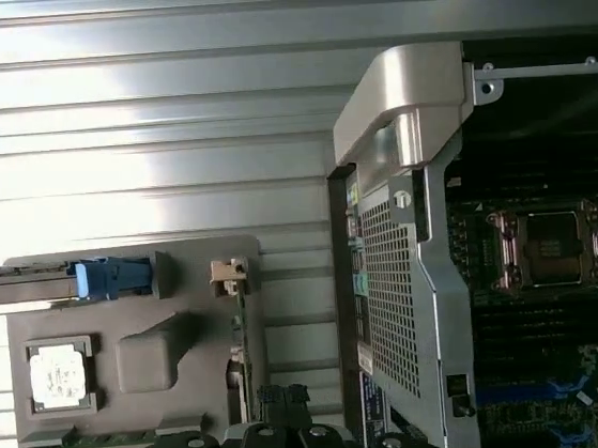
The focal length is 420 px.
Does the thing at (61, 375) measure less than 0.03 m from side to side? Answer yes or no. Answer: No
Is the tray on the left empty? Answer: No, it holds several parts.
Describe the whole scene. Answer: The camera looks down on a ridged, silvery metal surface. On the left is a gray tray holding several parts, including a square silver piece and a blue part, and on the right is an open metal computer case with a perforated panel and a dark circuit board inside. Part of the gripper shows at the bottom edge.
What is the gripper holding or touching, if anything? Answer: It doesn't appear to be holding anything.
